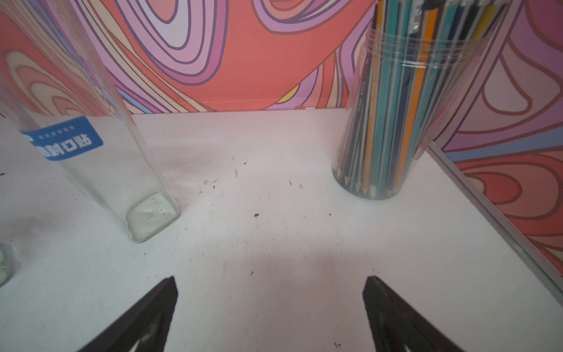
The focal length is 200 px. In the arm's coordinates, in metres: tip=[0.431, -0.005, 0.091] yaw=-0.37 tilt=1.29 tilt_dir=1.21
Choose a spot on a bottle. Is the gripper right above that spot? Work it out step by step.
Bottle: pixel (83, 116)
Spot straight below the gripper: (273, 332)
Offset right in the picture ≈ -0.122 m
Offset up in the picture ≈ 0.078 m
Picture right, in the arm's axes = (cos(yaw), sin(yaw)) = (cos(-0.37), sin(-0.37)) = (0.932, -0.362)
Picture up, in the arm's axes = (-sin(yaw), cos(yaw)) = (0.362, 0.932)
Move = offset right × picture right + offset up × picture up = -0.122 × (0.932, -0.362) + 0.078 × (0.362, 0.932) = (-0.085, 0.117) m
Target = tip + move = (0.431, -0.005) + (-0.085, 0.117) = (0.346, 0.112) m
Distance to move = √((-0.085)² + 0.117²) = 0.145 m
Lined up (within 0.02 m)? 0.145 ≥ 0.02, so no
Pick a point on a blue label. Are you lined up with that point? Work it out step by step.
Blue label: pixel (65, 140)
Spot straight below the gripper: (273, 332)
Offset right in the picture ≈ -0.130 m
Offset up in the picture ≈ 0.067 m
Picture right, in the arm's axes = (cos(yaw), sin(yaw)) = (cos(-0.37), sin(-0.37)) = (0.932, -0.362)
Picture up, in the arm's axes = (-sin(yaw), cos(yaw)) = (0.362, 0.932)
Move = offset right × picture right + offset up × picture up = -0.130 × (0.932, -0.362) + 0.067 × (0.362, 0.932) = (-0.097, 0.110) m
Target = tip + move = (0.431, -0.005) + (-0.097, 0.110) = (0.334, 0.105) m
Distance to move = √((-0.097)² + 0.110²) = 0.147 m
Lined up (within 0.02 m)? 0.147 ≥ 0.02, so no
